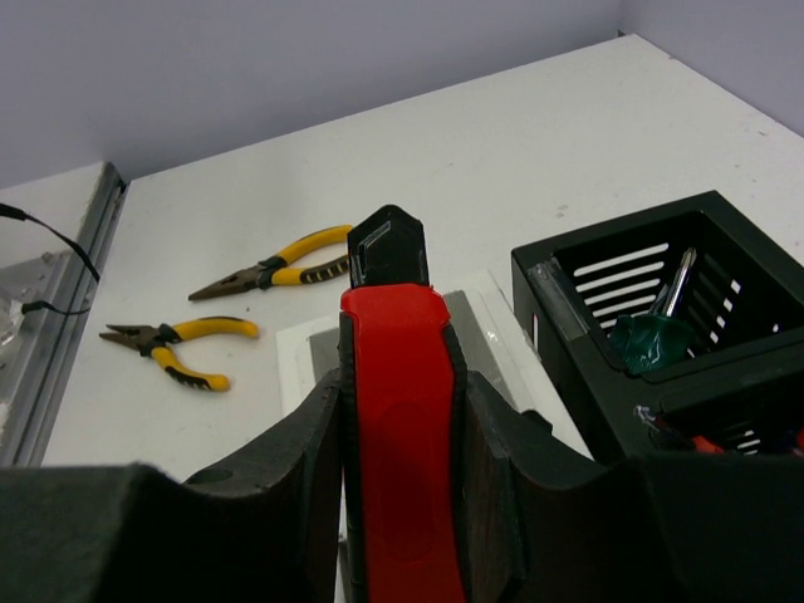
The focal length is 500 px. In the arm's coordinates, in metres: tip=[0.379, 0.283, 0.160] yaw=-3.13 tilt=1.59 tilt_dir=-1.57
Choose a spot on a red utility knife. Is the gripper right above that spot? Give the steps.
Red utility knife: pixel (393, 339)
Where the gripper would land: (401, 382)
Gap right in the picture ≈ 0.003 m
Gap up in the picture ≈ -0.007 m (measured in the arm's xy plane; from this camera angle, the point appears above the landing spot)
Picture right, in the arm's axes = (cos(yaw), sin(yaw)) = (cos(-3.13), sin(-3.13)) = (-1.000, -0.012)
Picture up, in the arm's axes = (-sin(yaw), cos(yaw)) = (0.012, -1.000)
Move = gap right × picture right + gap up × picture up = 0.003 × (-1.000, -0.012) + (-0.007) × (0.012, -1.000) = (-0.003, 0.007) m
New position = tip + move = (0.379, 0.283) + (-0.003, 0.007) = (0.376, 0.290) m
Distance to move = √((-0.003)² + 0.007²) = 0.008 m
Lined up (within 0.02 m)? 0.008 < 0.02, so yes
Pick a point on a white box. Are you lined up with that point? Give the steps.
White box: pixel (302, 359)
Where the gripper would land: (401, 382)
Gap right in the picture ≈ -0.051 m
Gap up in the picture ≈ 0.047 m
Picture right, in the arm's axes = (cos(yaw), sin(yaw)) = (cos(-3.13), sin(-3.13)) = (-1.000, -0.012)
Picture up, in the arm's axes = (-sin(yaw), cos(yaw)) = (0.012, -1.000)
Move = gap right × picture right + gap up × picture up = -0.051 × (-1.000, -0.012) + 0.047 × (0.012, -1.000) = (0.052, -0.046) m
New position = tip + move = (0.379, 0.283) + (0.052, -0.046) = (0.431, 0.237) m
Distance to move = √(0.052² + (-0.046)²) = 0.069 m
Lined up (within 0.02 m)? 0.069 ≥ 0.02, so no
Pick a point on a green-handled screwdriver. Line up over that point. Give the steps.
Green-handled screwdriver: pixel (655, 337)
Where the gripper would land: (401, 382)
Gap right in the picture ≈ 0.108 m
Gap up in the picture ≈ 0.062 m
Picture right, in the arm's axes = (cos(yaw), sin(yaw)) = (cos(-3.13), sin(-3.13)) = (-1.000, -0.012)
Picture up, in the arm's axes = (-sin(yaw), cos(yaw)) = (0.012, -1.000)
Move = gap right × picture right + gap up × picture up = 0.108 × (-1.000, -0.012) + 0.062 × (0.012, -1.000) = (-0.107, -0.063) m
New position = tip + move = (0.379, 0.283) + (-0.107, -0.063) = (0.272, 0.220) m
Distance to move = √((-0.107)² + (-0.063)²) = 0.124 m
Lined up to begin with (within 0.02 m)? 0.124 ≥ 0.02, so no
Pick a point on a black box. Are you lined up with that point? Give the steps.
Black box: pixel (704, 269)
Where the gripper would land: (401, 382)
Gap right in the picture ≈ 0.139 m
Gap up in the picture ≈ 0.091 m
Picture right, in the arm's axes = (cos(yaw), sin(yaw)) = (cos(-3.13), sin(-3.13)) = (-1.000, -0.012)
Picture up, in the arm's axes = (-sin(yaw), cos(yaw)) = (0.012, -1.000)
Move = gap right × picture right + gap up × picture up = 0.139 × (-1.000, -0.012) + 0.091 × (0.012, -1.000) = (-0.138, -0.093) m
New position = tip + move = (0.379, 0.283) + (-0.138, -0.093) = (0.241, 0.190) m
Distance to move = √((-0.138)² + (-0.093)²) = 0.166 m
Lined up (within 0.02 m)? 0.166 ≥ 0.02, so no
